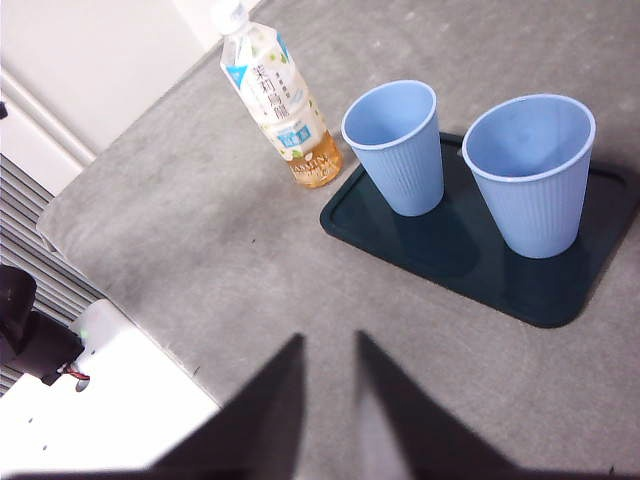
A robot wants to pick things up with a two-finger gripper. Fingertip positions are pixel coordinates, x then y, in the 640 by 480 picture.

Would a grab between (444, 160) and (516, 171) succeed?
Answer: Yes

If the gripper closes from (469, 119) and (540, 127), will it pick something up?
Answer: No

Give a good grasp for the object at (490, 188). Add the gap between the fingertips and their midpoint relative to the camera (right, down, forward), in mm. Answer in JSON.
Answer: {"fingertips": [[461, 188], [601, 184]], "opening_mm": 90, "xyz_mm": [139, -36, 318]}

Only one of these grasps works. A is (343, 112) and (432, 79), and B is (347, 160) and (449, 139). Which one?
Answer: B

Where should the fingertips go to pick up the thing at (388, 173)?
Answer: [[349, 156], [445, 116]]

